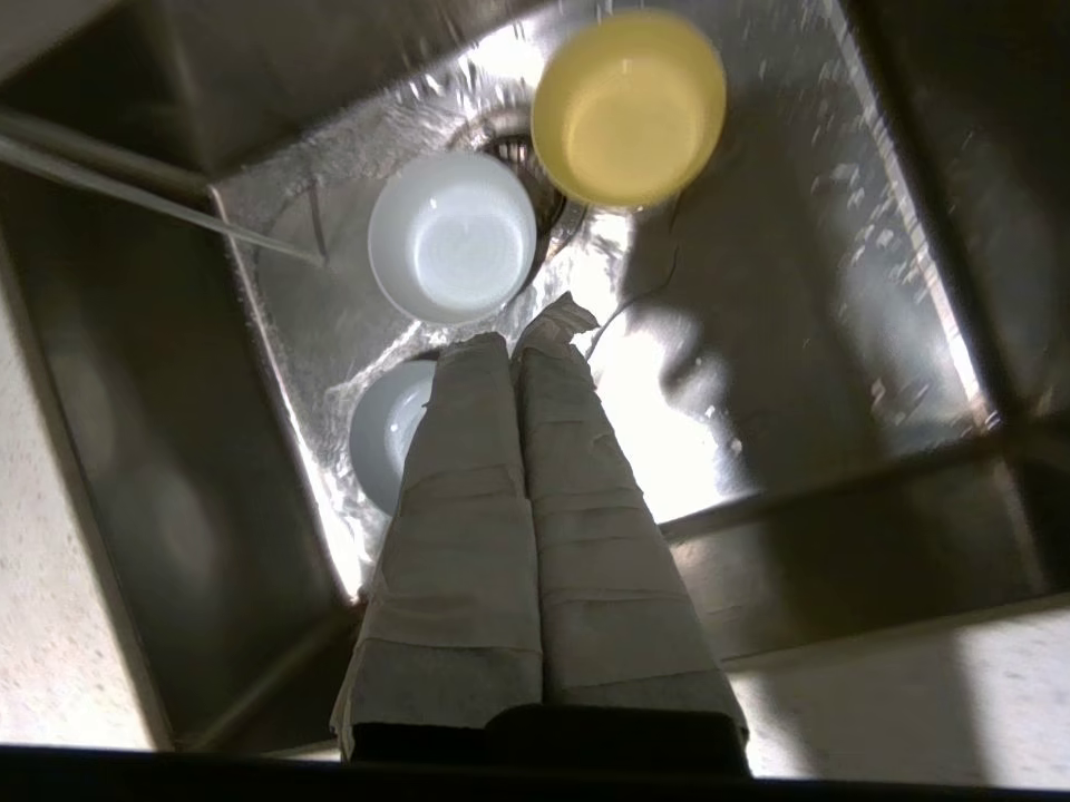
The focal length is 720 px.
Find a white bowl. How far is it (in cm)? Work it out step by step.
Position in the image: (451, 236)
Edge pixels: (451, 152), (451, 324)
Apparent size = 324 - 152 = 172 px
Actual size ≈ 12.0 cm
Distance from the camera = focal length * actual size / apparent size = 720 * 12.0 / 172 = 50.2 cm
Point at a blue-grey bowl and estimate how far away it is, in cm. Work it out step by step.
Position in the image: (388, 428)
Edge pixels: (363, 491), (405, 361)
Apparent size = sqrt((405 - 363)^2 + (491 - 361)^2) = 137 px
Actual size ≈ 10.5 cm
Distance from the camera = focal length * actual size / apparent size = 720 * 10.5 / 137 = 55.2 cm
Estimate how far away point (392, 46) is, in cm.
48.7
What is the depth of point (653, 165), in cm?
46.1
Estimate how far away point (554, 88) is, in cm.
47.1
